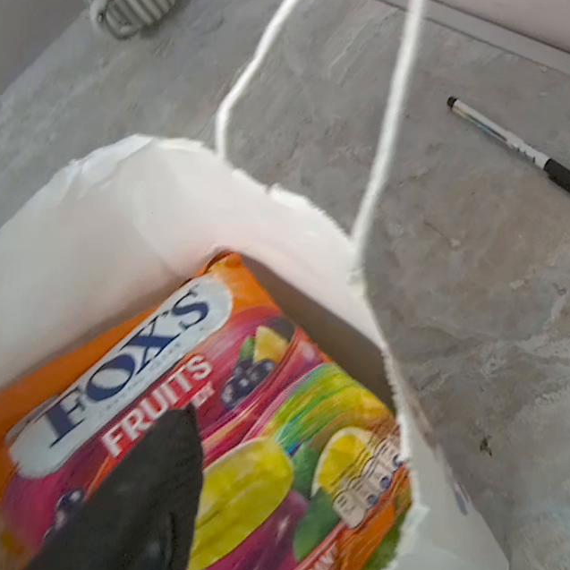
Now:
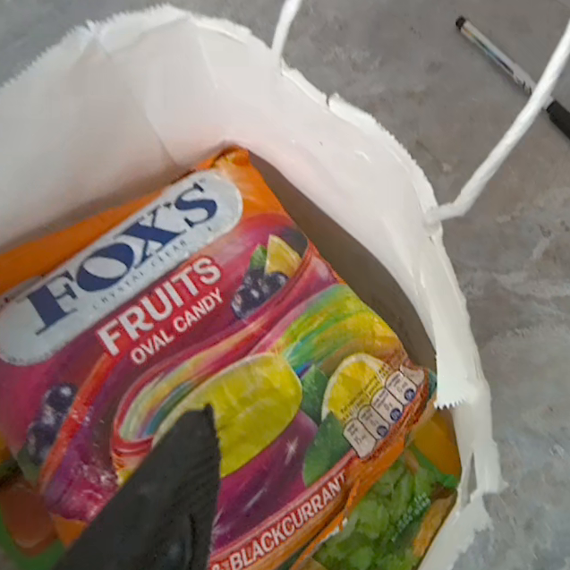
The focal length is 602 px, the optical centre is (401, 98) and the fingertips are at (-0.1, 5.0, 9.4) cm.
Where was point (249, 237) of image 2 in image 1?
[238, 331]
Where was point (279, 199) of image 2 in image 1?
[268, 292]
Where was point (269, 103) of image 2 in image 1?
[233, 203]
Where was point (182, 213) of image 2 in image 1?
[177, 318]
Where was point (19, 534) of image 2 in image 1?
out of view
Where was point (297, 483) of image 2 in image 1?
[289, 560]
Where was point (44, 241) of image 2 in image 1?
[60, 362]
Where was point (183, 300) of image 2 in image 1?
[178, 397]
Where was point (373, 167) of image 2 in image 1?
[322, 243]
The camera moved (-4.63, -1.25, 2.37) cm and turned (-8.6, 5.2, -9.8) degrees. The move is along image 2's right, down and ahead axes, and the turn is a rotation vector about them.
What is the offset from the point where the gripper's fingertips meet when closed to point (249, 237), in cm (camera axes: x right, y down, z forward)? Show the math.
In image 1: (238, 331)
Lens distortion: small
With the camera's turn undone = (238, 331) rotated by (8.6, -5.2, 9.8) degrees = (156, 203)
Disparity in x = 156 - 249 = -93 px
Pixels from centre = 156 - 401 = -245 px
Depth = (focal length · move right - pixels from centre · move ahead) / disparity = (602 · (-4.63) - (-245) · 2.37) / (-93) = (-2787.26 - (-580.65)) / (-93) = -2206.61 / (-93) = 23.7 cm
Right of the camera ≈ -6.0 cm
Down from the camera ≈ 5.1 cm
Offset = (right, down, depth) - fingertips = (-6.0, 5.1, 23.7) - (-0.1, 5.0, 9.4) = (-5.9, 0.1, 14.3) cm
Would closing now pinch that exact spot? no
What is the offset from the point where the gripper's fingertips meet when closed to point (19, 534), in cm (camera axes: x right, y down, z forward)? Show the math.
In image 1: out of view, so can't triangulate
Estimated depth ≈ 21.5 cm
Right of the camera ≈ -13.6 cm
Down from the camera ≈ 14.5 cm
Offset = (right, down, depth) - fingertips = (-13.6, 14.5, 21.5) - (-0.1, 5.0, 9.4) = (-13.5, 9.5, 12.1) cm
Would closing now pinch that exact spot? no
